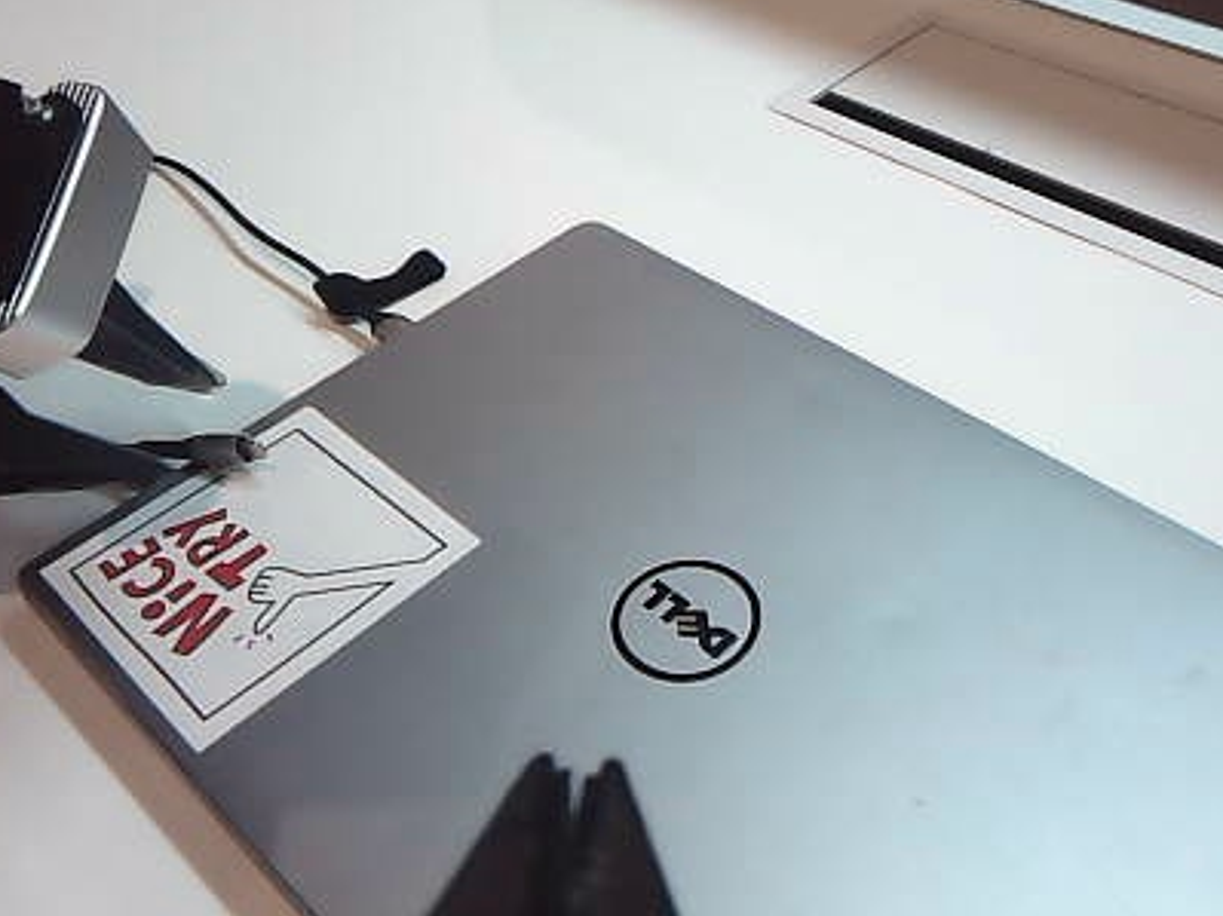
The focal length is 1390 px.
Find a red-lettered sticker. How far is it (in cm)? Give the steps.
Position in the image: (243, 580)
Edge pixels: (119, 663), (388, 465)
Size in pixels = √((388 − 119)² + (663 − 465)²) = 334 px
Actual size ≈ 9.0 cm
Distance = focal length × actual size / size in pixels = 1390 × 9.0 / 334 = 37.5 cm
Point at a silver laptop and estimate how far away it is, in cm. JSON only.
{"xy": [973, 739], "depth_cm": 33.8}
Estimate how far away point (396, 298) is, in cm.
52.5
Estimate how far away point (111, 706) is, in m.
0.385
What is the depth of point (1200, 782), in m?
0.327
